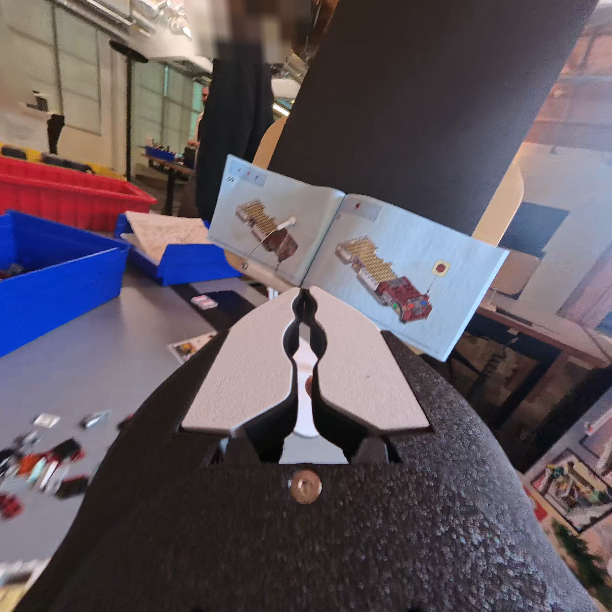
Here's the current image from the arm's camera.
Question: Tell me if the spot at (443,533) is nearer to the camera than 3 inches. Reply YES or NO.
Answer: YES

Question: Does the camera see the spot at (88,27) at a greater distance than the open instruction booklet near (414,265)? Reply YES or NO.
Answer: YES

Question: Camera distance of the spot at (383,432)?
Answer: ~6.3 centimeters

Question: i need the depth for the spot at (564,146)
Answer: ~372.5 centimeters

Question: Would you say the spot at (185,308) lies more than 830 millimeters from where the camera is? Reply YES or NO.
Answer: NO

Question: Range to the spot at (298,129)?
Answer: ~35.8 centimeters

